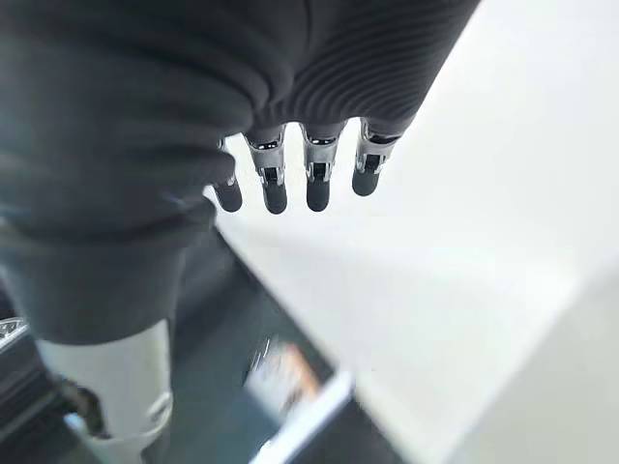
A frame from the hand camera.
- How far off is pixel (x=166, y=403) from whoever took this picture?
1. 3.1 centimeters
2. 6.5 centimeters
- 2
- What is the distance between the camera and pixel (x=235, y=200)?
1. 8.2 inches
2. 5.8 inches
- 1
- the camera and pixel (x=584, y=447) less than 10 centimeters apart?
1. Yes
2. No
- 2
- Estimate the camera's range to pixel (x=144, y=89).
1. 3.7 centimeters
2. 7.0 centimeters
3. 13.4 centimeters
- 1
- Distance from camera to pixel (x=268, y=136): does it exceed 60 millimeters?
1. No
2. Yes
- 2
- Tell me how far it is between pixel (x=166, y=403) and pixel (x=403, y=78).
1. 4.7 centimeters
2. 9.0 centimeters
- 2
